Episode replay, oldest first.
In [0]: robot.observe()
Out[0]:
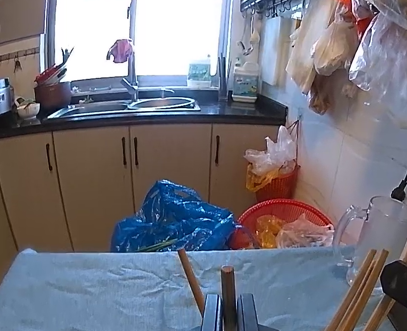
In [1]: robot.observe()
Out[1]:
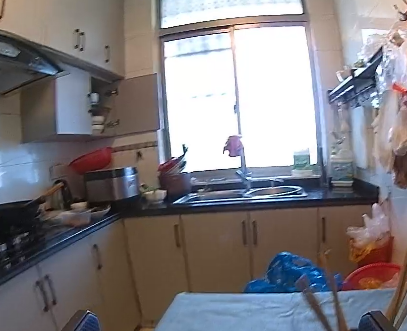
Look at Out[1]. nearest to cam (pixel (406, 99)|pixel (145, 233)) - Pixel (406, 99)
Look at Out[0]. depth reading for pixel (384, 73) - 0.56 m
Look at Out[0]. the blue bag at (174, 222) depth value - 0.85 m
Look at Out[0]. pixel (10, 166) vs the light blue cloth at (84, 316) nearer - The light blue cloth at (84, 316)
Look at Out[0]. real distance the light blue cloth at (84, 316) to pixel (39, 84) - 1.52 m
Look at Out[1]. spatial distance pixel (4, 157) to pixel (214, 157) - 1.45 m
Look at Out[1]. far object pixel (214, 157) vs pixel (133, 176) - Pixel (214, 157)
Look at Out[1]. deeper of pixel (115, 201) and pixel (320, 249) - Pixel (115, 201)
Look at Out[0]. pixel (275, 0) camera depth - 1.33 m
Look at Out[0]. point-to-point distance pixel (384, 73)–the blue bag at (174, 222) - 0.66 m
